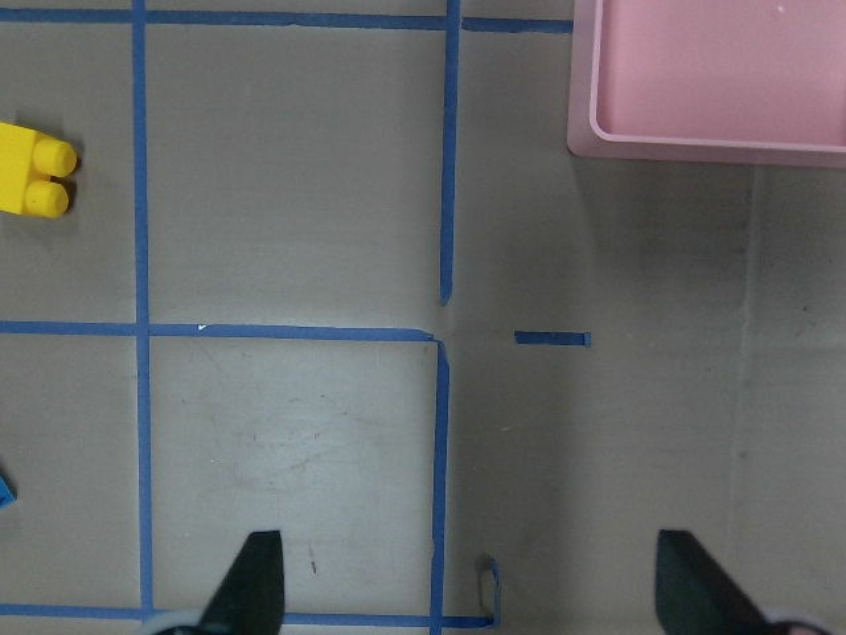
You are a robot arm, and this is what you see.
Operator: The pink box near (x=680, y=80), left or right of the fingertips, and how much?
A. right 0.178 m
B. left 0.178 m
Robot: A
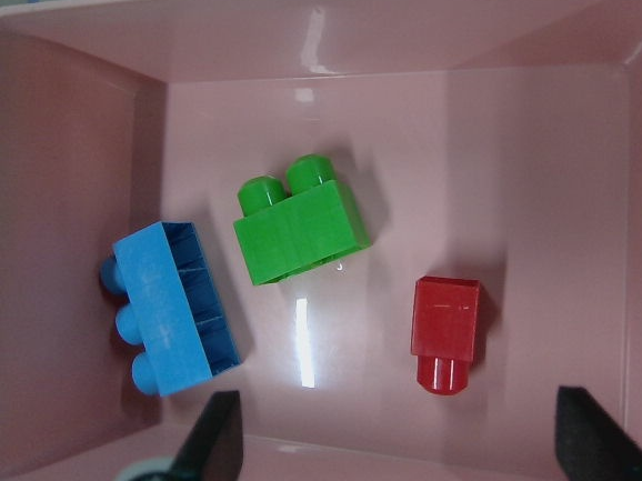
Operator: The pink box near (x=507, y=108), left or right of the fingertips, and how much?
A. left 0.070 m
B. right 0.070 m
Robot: B
